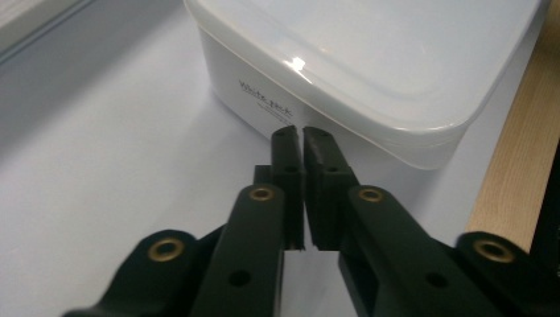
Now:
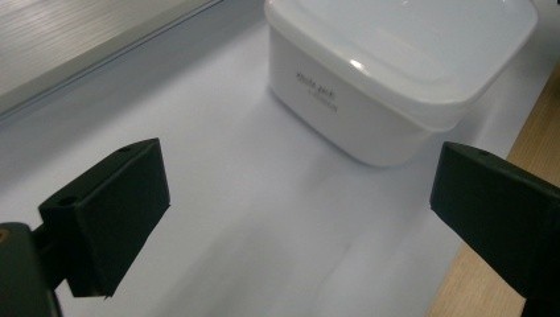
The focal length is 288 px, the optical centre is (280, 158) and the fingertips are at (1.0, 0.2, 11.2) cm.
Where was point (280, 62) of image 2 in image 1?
[218, 66]
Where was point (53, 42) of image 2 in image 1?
out of view
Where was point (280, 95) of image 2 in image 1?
[227, 102]
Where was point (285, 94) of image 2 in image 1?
[232, 102]
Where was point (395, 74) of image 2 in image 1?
[365, 90]
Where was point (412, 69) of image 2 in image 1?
[387, 79]
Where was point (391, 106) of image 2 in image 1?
[362, 134]
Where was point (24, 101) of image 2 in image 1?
out of view
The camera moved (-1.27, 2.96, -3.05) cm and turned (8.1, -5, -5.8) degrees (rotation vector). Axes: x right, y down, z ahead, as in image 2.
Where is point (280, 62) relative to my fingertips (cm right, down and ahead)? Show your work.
In image 1: (218, 66)
Lens distortion: small
Without the rotation = (218, 66) rotated by (-8.1, 5, 5.8) degrees = (253, 106)
Shift in y = 106 - 62 = 44 px
Pixels from centre = 106 - 158 = -52 px
Depth = (focal length × move down - pixels from centre × move ahead) / shift = (288 × 2.96 - (-52) × (-3.05)) / 44 = (852.48 - 158.6) / 44 = 693.88 / 44 = 15.8 cm
Right of the camera = (x - centre x) × depth / focal length = (280 - 280) × 15.8 / 288 = 0.0 cm
Down from the camera = (y - centre y) × depth / focal length = (62 - 158) × 15.8 / 288 = -5.3 cm
Offset = (right, down, depth) - fingertips = (0.0, -5.3, 15.8) - (1.0, 0.2, 11.2) = (-1.0, -5.5, 4.6) cm
Between the fingers? no
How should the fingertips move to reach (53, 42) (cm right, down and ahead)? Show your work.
In image 1: out of view, so can't triangulate
Estimated depth ≈ 17.9 cm
Right of the camera ≈ -14.3 cm
Down from the camera ≈ -7.3 cm
Offset = (right, down, depth) - fingertips = (-14.3, -7.3, 17.9) - (1.0, 0.2, 11.2) = (-15.3, -7.5, 6.7) cm
Between the fingers? no
